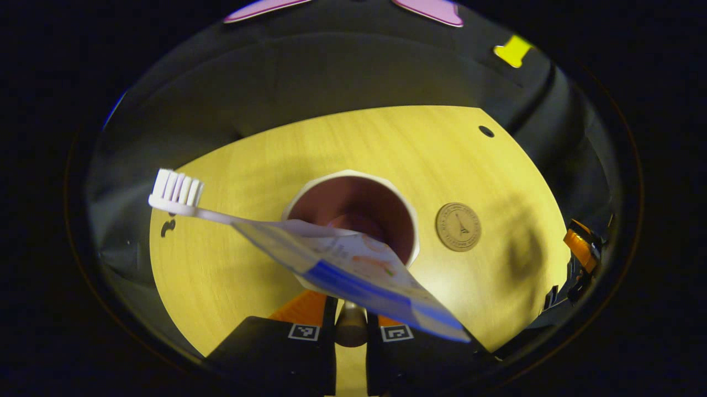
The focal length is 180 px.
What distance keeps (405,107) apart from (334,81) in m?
0.197

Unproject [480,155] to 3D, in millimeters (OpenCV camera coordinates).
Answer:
(278, -117, 299)

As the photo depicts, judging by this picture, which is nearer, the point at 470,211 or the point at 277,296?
the point at 277,296

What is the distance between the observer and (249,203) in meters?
0.248

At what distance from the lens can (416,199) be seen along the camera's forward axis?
0.253m

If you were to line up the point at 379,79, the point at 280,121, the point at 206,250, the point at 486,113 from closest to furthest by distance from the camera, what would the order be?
the point at 206,250, the point at 379,79, the point at 280,121, the point at 486,113

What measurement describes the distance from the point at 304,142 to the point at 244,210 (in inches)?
6.85

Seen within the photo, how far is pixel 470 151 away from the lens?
30.1 centimetres

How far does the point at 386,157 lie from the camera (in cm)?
28.5

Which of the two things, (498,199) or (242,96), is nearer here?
(242,96)

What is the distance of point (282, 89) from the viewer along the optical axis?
215 millimetres

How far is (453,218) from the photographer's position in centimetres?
24.0

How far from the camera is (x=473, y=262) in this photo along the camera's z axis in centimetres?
21.5

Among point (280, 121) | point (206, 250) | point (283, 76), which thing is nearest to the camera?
point (283, 76)

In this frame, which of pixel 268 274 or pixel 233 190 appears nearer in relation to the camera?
pixel 268 274

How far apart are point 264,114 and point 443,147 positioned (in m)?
0.350

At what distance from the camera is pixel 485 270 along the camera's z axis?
0.205m

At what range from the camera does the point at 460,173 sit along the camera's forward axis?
0.275 m

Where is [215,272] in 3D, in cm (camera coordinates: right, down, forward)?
(-21.7, 12.7, 19.6)

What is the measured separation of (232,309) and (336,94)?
0.445m

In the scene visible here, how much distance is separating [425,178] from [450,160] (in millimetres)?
81

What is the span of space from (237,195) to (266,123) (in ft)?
0.547

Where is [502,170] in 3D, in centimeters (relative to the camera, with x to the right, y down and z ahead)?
(34.6, -8.5, 29.1)
